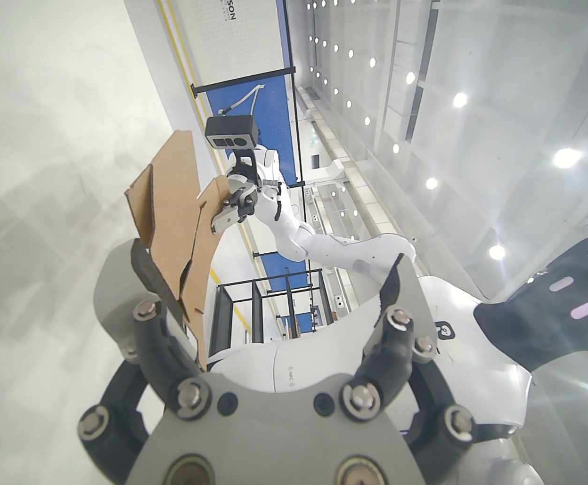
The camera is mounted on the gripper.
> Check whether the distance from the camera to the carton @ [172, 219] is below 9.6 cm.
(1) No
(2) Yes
1
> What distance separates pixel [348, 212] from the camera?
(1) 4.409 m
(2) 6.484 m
2
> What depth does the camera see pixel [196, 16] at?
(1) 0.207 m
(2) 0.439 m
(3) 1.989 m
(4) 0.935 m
3
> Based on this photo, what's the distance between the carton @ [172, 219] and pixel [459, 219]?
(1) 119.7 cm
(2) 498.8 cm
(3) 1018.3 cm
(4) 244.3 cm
2
